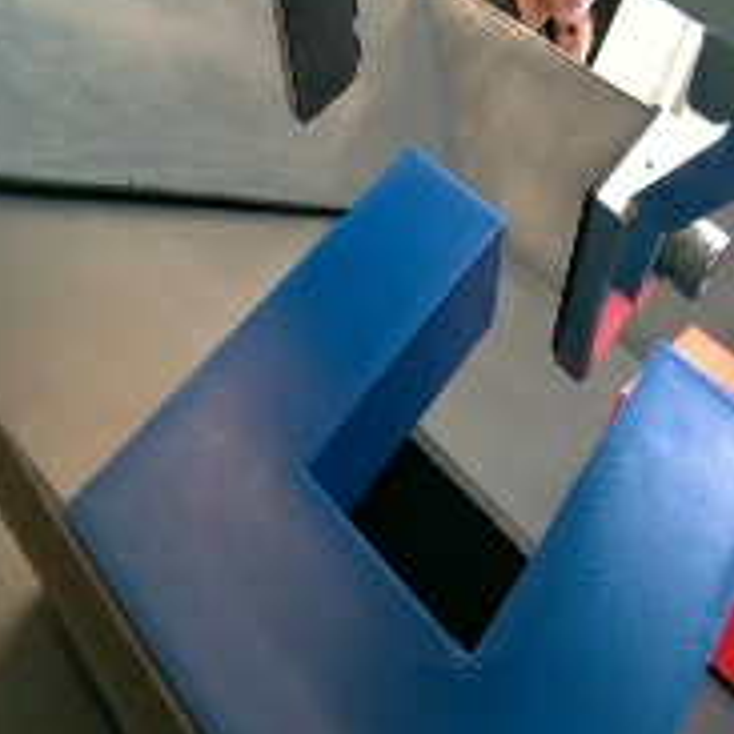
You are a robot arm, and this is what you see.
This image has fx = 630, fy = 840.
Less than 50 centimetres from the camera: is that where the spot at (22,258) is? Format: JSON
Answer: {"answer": true}
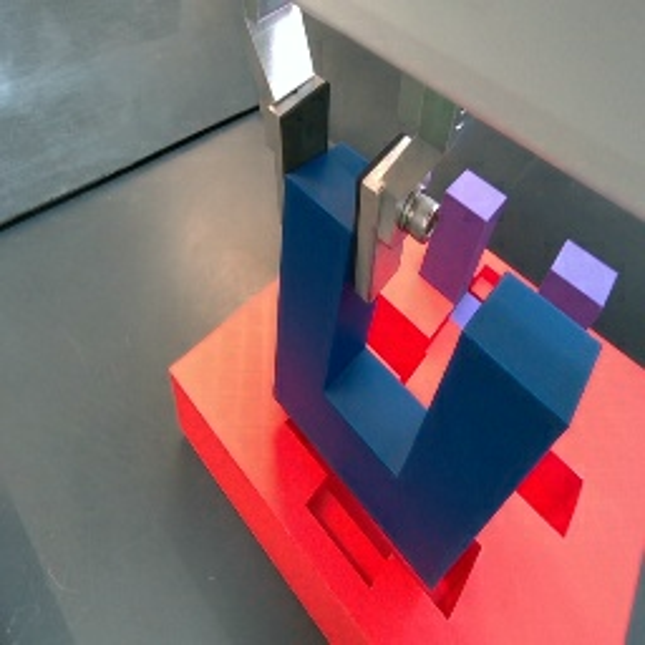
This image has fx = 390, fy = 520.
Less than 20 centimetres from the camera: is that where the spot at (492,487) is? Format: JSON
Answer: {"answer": true}
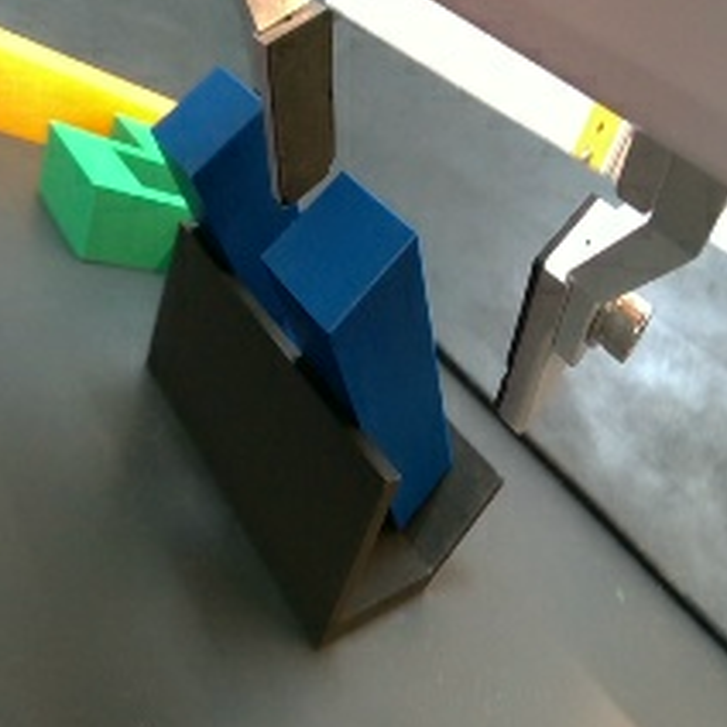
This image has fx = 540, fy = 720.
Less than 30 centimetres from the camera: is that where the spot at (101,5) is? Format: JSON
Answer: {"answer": false}
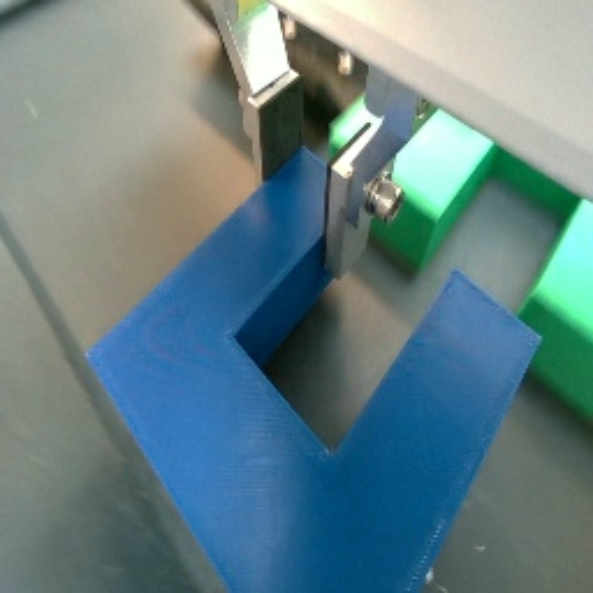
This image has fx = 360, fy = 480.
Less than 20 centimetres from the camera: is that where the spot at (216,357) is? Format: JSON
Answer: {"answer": true}
